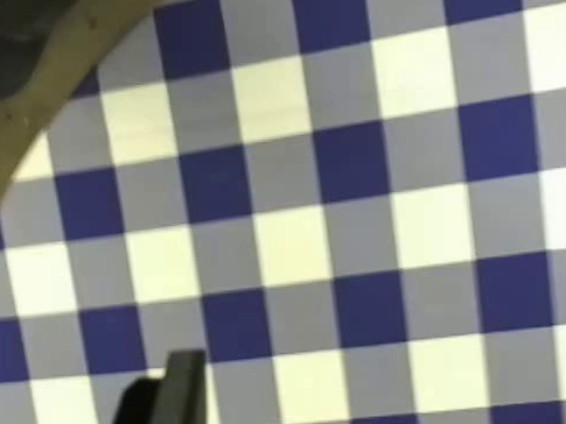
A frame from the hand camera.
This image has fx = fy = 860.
Tell me how far into the scene the surface at (106, 184) sits, measured from the camera. Use mm.
Answer:
That's 514 millimetres.
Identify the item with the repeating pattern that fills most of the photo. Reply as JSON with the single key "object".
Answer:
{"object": "tablecloth"}
Guess how far the surface at (79, 299) is from the lens. Use mm.
Answer:
Approximately 524 millimetres.
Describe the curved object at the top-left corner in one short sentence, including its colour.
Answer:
It is a brown or tan curved edge with a dark area beside it.
How far off is the checkered cloth located at (462, 112) from whoever took this picture, in mm?
Answer:
Its depth is about 472 millimetres.
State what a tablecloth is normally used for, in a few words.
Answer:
Covering and protecting a table
